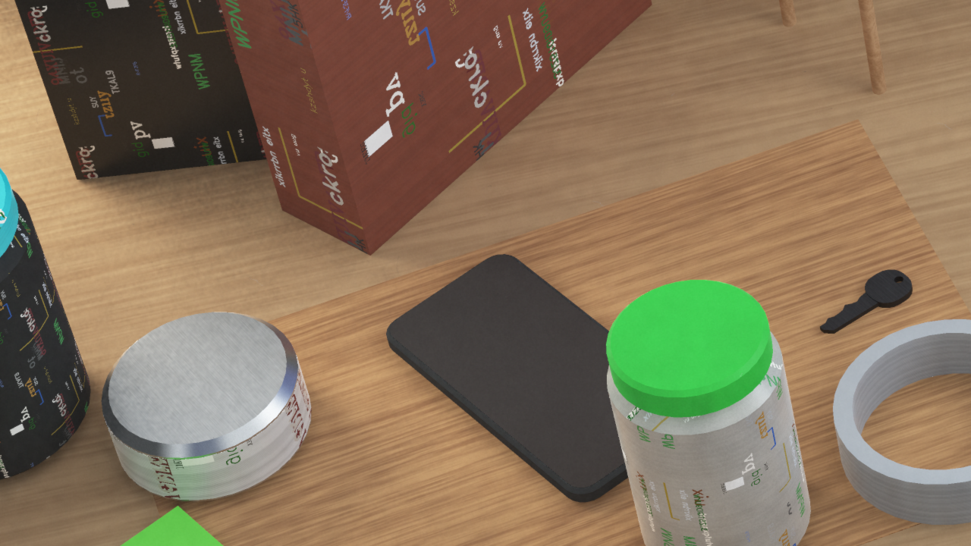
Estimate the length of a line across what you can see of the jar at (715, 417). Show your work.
Real size ≈ 6.8 cm
Endpoints: (619, 436), (791, 403)
Apparent size = √((791 - 619)² + (436 - 403)²) = 175 px
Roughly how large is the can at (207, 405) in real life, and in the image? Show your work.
Real size ≈ 8.4 cm
Endpoints: (112, 440), (301, 372)
Apparent size = √((301 - 112)² + (440 - 372)²) = 201 px
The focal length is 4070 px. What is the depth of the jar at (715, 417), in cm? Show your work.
Distance = focal length × real size / apparent size = 4070 × 6.8 / 175 = 158.1 cm
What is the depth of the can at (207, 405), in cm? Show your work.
Distance = focal length × real size / apparent size = 4070 × 8.4 / 201 = 170.1 cm
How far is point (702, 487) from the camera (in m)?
1.577
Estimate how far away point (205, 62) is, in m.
1.817
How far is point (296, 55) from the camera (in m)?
1.727
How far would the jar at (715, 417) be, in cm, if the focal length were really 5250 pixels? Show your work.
Distance = focal length × real size / apparent size = 5250 × 6.8 / 175 = 204.0 cm
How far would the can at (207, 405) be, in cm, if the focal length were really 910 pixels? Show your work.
Distance = focal length × real size / apparent size = 910 × 8.4 / 201 = 38.0 cm
